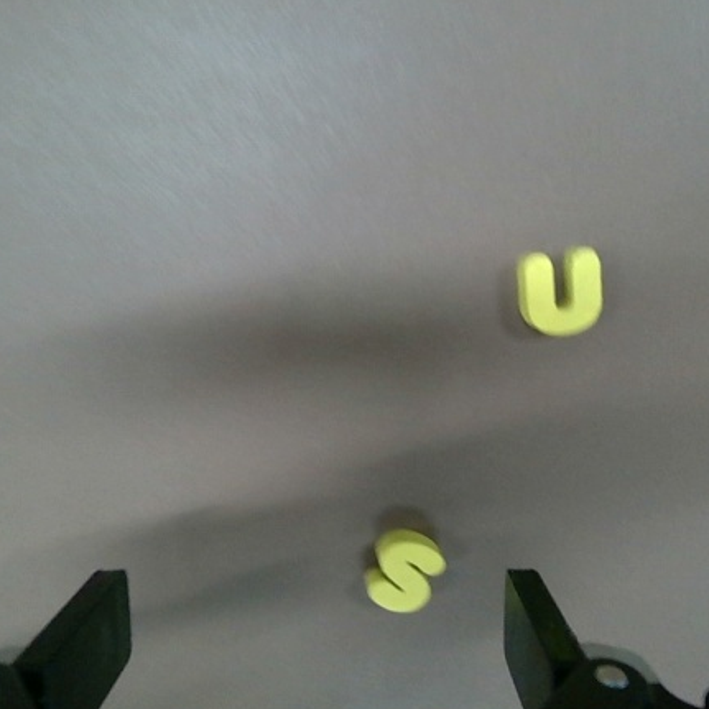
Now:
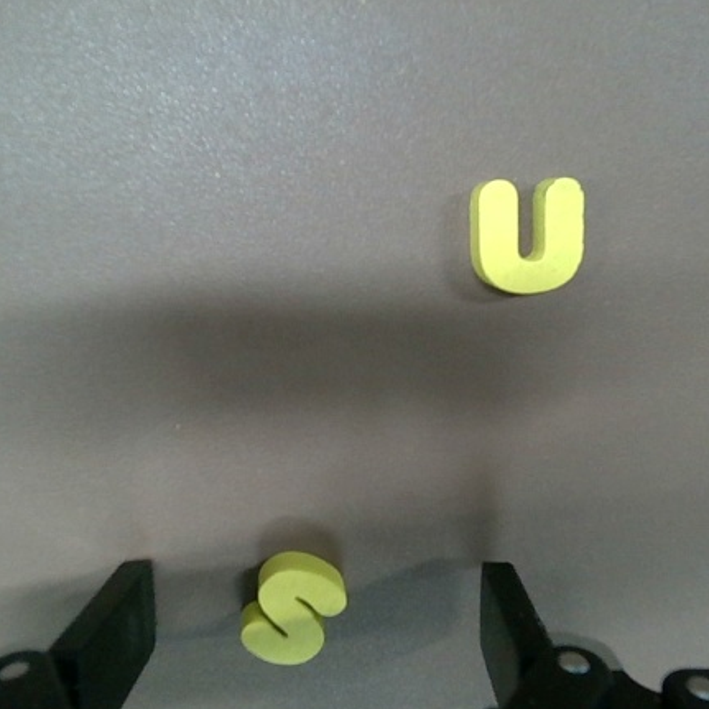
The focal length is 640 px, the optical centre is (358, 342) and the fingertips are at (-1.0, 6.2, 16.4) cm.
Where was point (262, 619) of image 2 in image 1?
[383, 579]
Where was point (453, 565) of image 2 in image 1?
[521, 535]
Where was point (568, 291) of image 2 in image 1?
[593, 331]
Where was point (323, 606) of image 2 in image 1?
[428, 568]
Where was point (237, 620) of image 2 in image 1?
[363, 580]
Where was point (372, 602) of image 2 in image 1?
[463, 564]
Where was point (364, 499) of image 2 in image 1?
[447, 486]
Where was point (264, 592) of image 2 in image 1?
[384, 559]
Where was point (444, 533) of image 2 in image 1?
[512, 511]
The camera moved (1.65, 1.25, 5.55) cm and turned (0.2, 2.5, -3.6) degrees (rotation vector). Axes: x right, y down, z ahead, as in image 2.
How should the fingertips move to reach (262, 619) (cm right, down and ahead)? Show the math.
Match in image 1: (383, 579)
Lens distortion: small
Corrected for the turn = (383, 579) rotated by (-0.2, -2.5, 3.6) degrees = (340, 582)
Disparity in x = 340 − 262 = 78 px
Pixels from centre = 340 − 358 = -18 px
Depth = (focal length × move right − pixels from centre × move ahead) / disparity = (640 × 1.65 − (-18) × 5.55) / 78 = (1056 − (-99.9)) / 78 = 1155.9 / 78 = 14.8 cm
Right of the camera = (x − centre x) × depth / focal length = (262 − 358) × 14.8 / 640 = -2.2 cm
Down from the camera = (y − centre y) × depth / focal length = (619 − 342) × 14.8 / 640 = 6.4 cm
Offset = (right, down, depth) − fingertips = (-2.2, 6.4, 14.8) − (-1.0, 6.2, 16.4) = (-1.2, 0.2, -1.6) cm
Between the fingers? yes
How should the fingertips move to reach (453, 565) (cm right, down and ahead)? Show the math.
Match in image 1: (521, 535)
Lens distortion: small
Corrected for the turn = (521, 535) rotated by (-0.2, -2.5, 3.6) degrees = (479, 544)
Disparity in x = 479 − 453 = 26 px
Pixels from centre = 479 − 358 = 121 px
Depth = (focal length × move right − pixels from centre × move ahead) / disparity = (640 × 1.65 − 121 × 5.55) / 26 = (1056 − 671.55) / 26 = 384.45 / 26 = 14.8 cm
Right of the camera = (x − centre x) × depth / focal length = (453 − 358) × 14.8 / 640 = 2.2 cm
Down from the camera = (y − centre y) × depth / focal length = (565 − 342) × 14.8 / 640 = 5.2 cm
Offset = (right, down, depth) − fingertips = (2.2, 5.2, 14.8) − (-1.0, 6.2, 16.4) = (3.2, -1.0, -1.6) cm
Between the fingers? maybe
